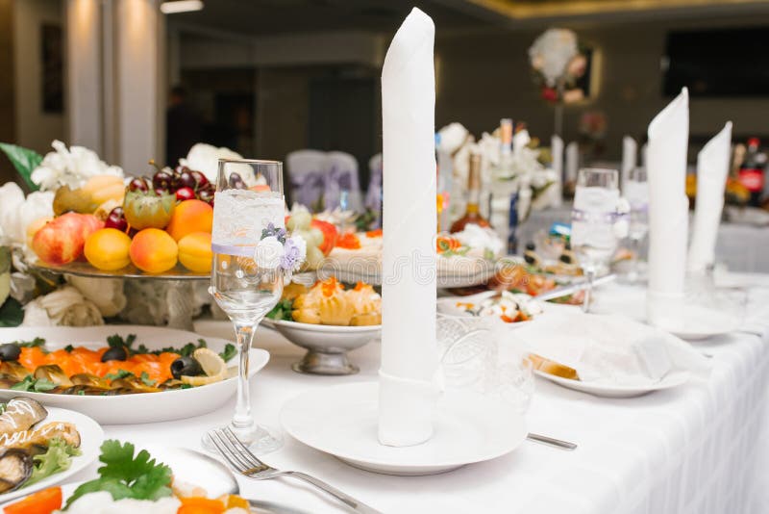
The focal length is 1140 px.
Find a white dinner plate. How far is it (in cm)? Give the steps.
Location: (363, 449)
Endpoints: (281, 421), (525, 438)
Span in the image = sqrt((525 - 281)^2 + (438 - 421)^2) = 245 px
True span ≈ 17.5 cm
Depth = focal length * true span / span in the image = 1140 * 17.5 / 245 = 81.4 cm
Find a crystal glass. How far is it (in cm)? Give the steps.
Location: (244, 271)
Endpoints: (244, 162), (256, 450)
Span in the image = sqrt((256 - 244)^2 + (450 - 162)^2) = 288 px
True span ≈ 20.2 cm
Depth = focal length * true span / span in the image = 1140 * 20.2 / 288 = 80.0 cm
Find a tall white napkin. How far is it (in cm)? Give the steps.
Location: (409, 239)
Endpoints: (406, 443), (413, 12)
Span in the image = sqrt((413 - 406)^2 + (443 - 12)^2) = 431 px
True span ≈ 29.8 cm
Depth = focal length * true span / span in the image = 1140 * 29.8 / 431 = 78.8 cm
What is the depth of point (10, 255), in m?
1.05
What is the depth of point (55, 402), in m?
0.82
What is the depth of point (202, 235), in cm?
96.8
